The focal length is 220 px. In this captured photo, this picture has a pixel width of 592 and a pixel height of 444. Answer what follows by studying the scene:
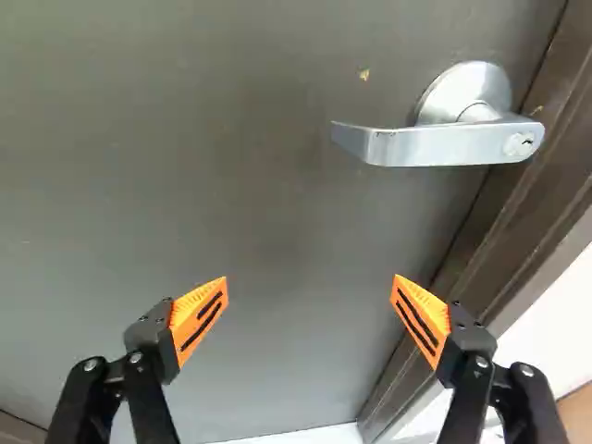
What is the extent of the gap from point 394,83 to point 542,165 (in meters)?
0.15

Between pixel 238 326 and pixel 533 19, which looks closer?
pixel 533 19

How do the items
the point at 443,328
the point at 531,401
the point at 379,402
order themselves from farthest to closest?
the point at 379,402 → the point at 443,328 → the point at 531,401

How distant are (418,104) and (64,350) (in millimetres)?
566

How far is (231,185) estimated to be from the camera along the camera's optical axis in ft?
0.69

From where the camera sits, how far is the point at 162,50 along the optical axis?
0.493 ft

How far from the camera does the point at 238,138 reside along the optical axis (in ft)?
0.62

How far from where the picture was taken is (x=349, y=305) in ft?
1.14

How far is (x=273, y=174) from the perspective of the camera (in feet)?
0.69

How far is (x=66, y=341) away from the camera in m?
0.32

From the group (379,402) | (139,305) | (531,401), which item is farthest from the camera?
(379,402)

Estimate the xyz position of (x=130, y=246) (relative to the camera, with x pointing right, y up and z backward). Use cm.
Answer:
(-18.7, -1.6, -23.9)

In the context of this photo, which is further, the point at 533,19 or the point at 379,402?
the point at 379,402

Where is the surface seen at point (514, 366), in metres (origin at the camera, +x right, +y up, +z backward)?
(0.100, -0.064, -0.102)

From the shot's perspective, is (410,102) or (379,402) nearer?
(410,102)

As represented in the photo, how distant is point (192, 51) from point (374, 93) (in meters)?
0.14

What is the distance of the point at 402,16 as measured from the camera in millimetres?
153

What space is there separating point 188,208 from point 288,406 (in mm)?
589

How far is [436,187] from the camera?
0.24 m

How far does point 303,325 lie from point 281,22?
0.36m

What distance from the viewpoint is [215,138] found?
18.7 centimetres

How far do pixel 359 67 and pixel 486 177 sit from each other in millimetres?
181

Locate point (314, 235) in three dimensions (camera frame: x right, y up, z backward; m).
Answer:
(0.013, -0.005, -0.259)
